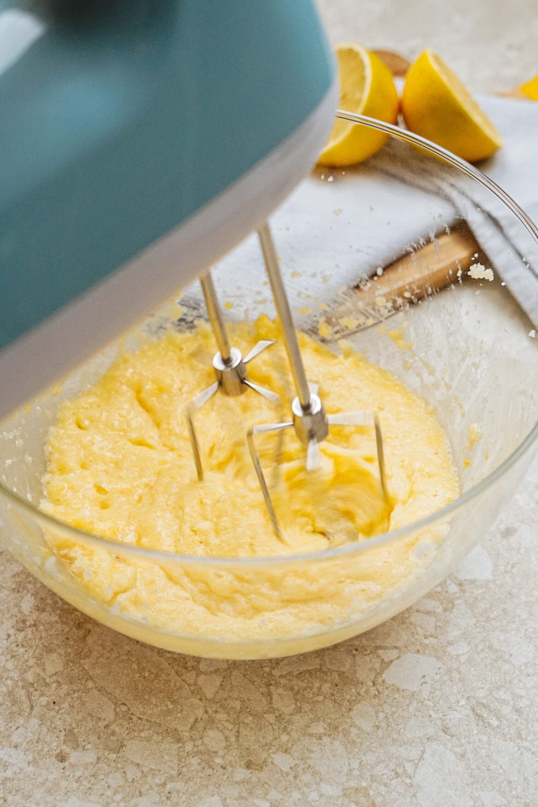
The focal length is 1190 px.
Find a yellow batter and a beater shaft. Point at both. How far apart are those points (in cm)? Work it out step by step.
Yellow batter: at (228, 508), depth ≈ 53.5 cm
Beater shaft: at (284, 316), depth ≈ 42.4 cm
Offset in the image plane ≈ 8.2 cm
Depth offset = 53.5 - 42.4 = 11.1 cm
Total distance = √(offset in the image plane² + depth offset²) = √(8.2² + 11.1²) = 13.8 cm
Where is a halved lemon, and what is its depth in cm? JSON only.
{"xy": [360, 100], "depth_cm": 63.0}
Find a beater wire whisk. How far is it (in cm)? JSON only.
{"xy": [307, 395], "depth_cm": 46.6}
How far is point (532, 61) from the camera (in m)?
0.771
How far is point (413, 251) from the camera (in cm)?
57.9
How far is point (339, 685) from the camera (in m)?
0.480
